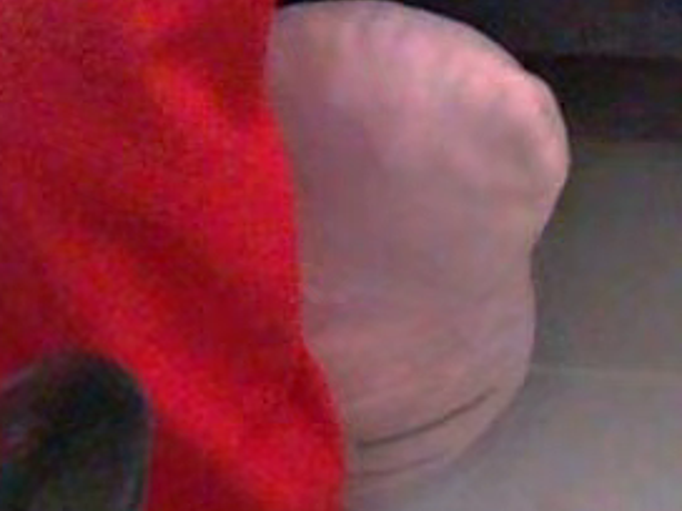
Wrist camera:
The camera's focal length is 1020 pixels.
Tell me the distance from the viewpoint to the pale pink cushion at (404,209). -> 12.6 in
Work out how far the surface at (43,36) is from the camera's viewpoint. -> 7.5 in
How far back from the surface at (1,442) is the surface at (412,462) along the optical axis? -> 14.6 in
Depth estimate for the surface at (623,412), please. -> 23.3 in
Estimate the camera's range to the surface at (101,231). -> 8.8 in
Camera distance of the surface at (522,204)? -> 13.0 in
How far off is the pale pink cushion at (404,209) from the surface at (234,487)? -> 4.0 in
